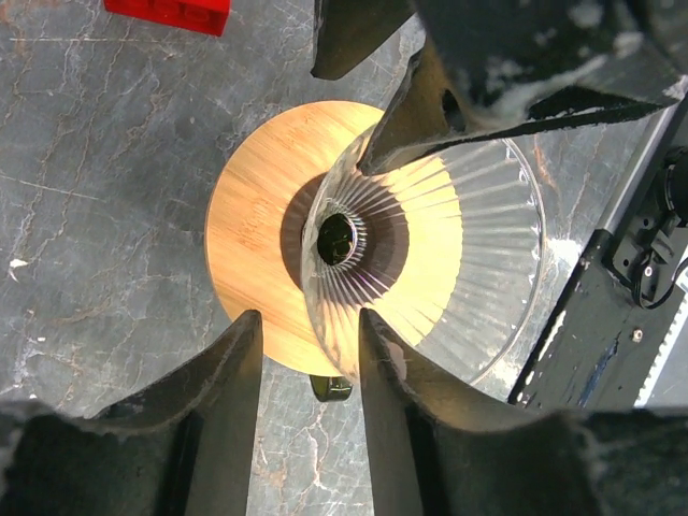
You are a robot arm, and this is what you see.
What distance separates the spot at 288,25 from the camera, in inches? 11.2 in
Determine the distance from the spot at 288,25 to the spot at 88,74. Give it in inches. 4.8 in
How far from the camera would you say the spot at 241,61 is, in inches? 10.8 in
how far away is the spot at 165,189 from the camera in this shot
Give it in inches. 10.3 in
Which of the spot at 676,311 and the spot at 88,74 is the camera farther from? the spot at 676,311
